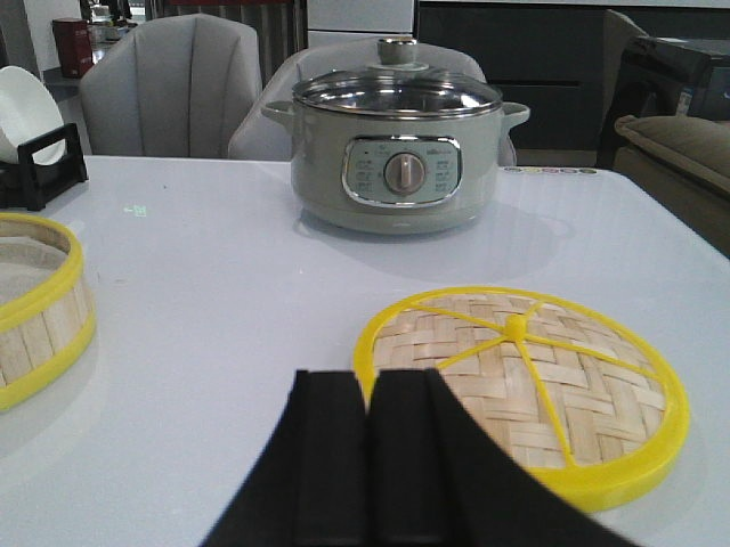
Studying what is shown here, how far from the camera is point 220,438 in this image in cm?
35.1

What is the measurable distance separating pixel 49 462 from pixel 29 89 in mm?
551

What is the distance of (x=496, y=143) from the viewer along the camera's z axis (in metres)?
0.62

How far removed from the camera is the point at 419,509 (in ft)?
0.26

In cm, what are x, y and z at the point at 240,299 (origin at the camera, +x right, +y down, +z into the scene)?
(-10.9, 3.5, 50.3)

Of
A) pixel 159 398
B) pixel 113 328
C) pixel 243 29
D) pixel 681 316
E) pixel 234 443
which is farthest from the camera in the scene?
pixel 243 29

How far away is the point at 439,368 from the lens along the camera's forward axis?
0.37 metres

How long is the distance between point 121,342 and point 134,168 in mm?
463

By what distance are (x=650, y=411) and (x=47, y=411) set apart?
38.2cm

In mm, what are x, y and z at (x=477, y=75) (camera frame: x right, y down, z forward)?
(195, -311, 950)

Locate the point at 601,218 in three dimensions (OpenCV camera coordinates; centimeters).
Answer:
(29.7, -5.2, 69.9)

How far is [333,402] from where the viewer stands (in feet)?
0.34

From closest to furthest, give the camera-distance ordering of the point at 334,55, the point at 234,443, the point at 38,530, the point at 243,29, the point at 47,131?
the point at 38,530
the point at 234,443
the point at 47,131
the point at 334,55
the point at 243,29

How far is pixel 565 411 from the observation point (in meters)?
0.34

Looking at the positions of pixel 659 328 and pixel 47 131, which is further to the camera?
pixel 47 131

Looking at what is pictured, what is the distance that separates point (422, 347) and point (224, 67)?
1.24 meters

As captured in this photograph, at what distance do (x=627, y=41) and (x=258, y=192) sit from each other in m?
1.99

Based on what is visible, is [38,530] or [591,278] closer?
[38,530]

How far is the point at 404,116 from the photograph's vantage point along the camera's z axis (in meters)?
0.55

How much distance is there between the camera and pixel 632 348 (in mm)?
407

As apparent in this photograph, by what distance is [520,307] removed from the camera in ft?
1.44

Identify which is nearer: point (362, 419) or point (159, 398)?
point (362, 419)

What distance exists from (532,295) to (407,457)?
16.16 inches
